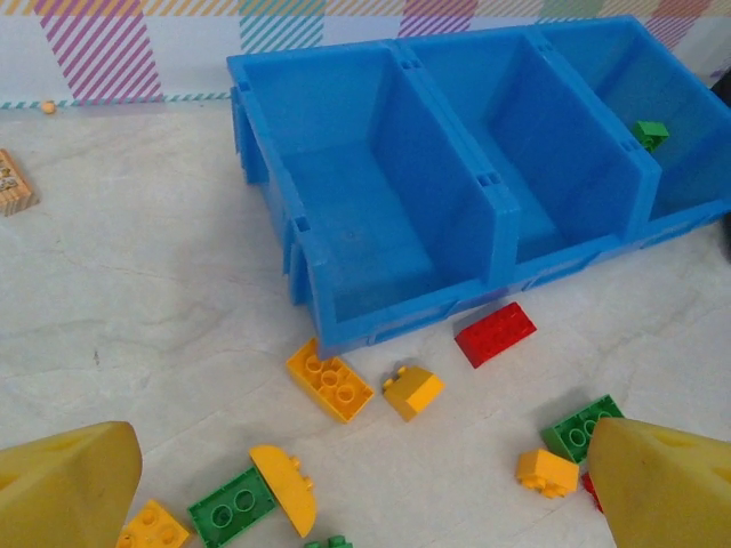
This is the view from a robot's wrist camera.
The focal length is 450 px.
[request] Is the green brick at x=567, y=438 inside a full-height crop that spans from the image's left edge to the gripper?
[reply] No
[request] Which way should a virtual pan shift the view, left or right, so that the green brick at x=567, y=438 drifts toward the centre?
[reply] Right
